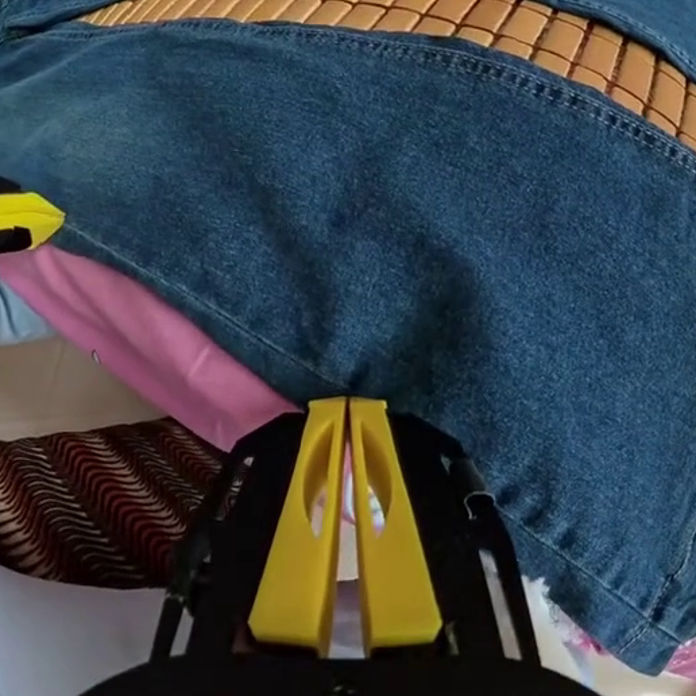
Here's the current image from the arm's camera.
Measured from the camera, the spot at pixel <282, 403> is 173 mm away.
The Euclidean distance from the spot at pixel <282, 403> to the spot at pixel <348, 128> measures 138 mm.
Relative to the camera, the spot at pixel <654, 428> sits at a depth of 135 mm.
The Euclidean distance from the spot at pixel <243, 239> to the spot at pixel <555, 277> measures 143 mm.
